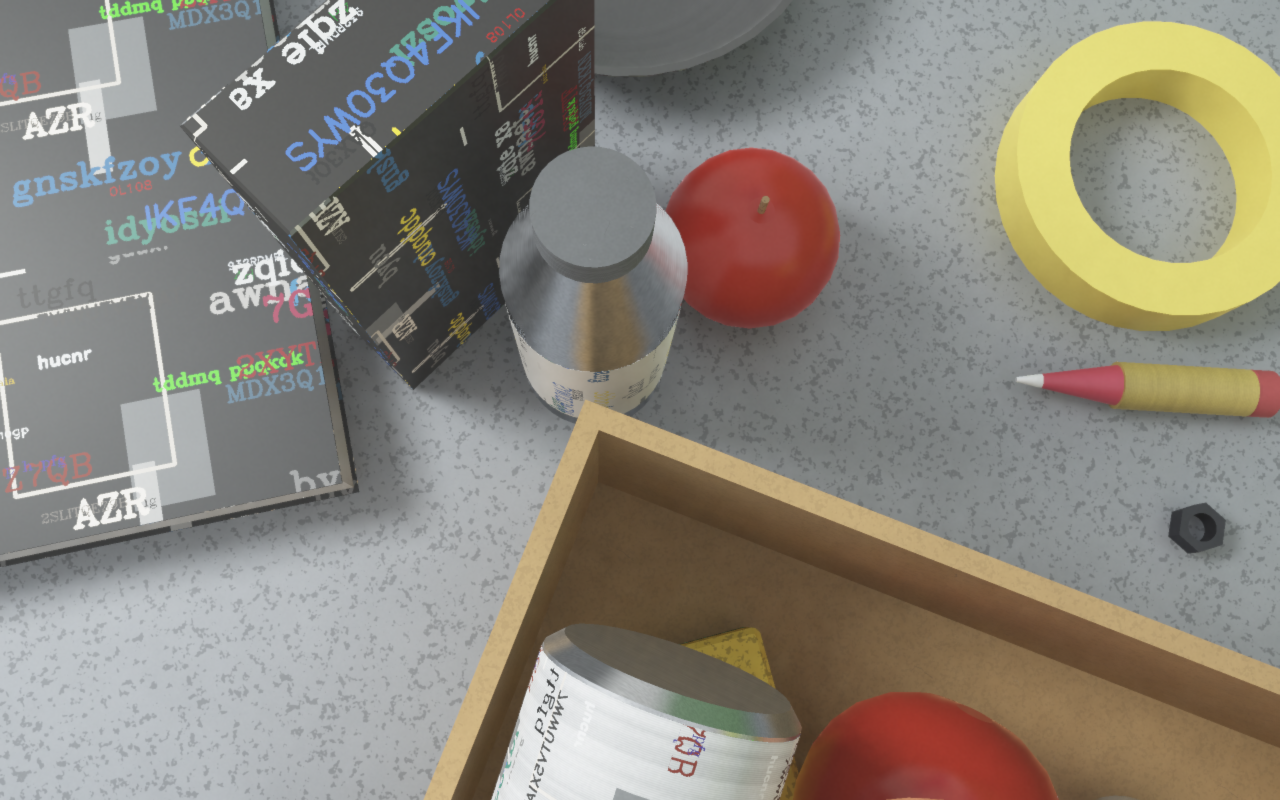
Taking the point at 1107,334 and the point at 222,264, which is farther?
the point at 1107,334

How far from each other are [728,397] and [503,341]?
86mm

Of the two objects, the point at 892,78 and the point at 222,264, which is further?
the point at 892,78

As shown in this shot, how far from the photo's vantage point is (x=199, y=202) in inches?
15.84

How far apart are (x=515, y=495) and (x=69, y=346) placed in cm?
16.0

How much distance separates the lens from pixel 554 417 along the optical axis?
42.2 cm

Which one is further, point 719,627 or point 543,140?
point 719,627

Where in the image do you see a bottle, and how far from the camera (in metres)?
(593,283), 0.286 metres

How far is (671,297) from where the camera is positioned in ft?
1.019

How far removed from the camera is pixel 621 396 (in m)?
0.373

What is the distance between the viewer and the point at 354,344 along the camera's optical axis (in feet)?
1.392

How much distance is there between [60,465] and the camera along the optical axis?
384 millimetres

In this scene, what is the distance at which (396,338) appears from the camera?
36.1 cm

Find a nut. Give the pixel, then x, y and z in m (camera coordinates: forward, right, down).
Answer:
(1208,521), at (0.419, 0.208, 0.044)

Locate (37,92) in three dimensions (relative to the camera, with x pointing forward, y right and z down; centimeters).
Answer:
(40.8, -21.4, -10.9)

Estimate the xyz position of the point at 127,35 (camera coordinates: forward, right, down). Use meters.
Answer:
(0.413, -0.184, -0.131)

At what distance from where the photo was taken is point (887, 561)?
0.331m

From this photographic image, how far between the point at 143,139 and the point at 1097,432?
14.28 inches
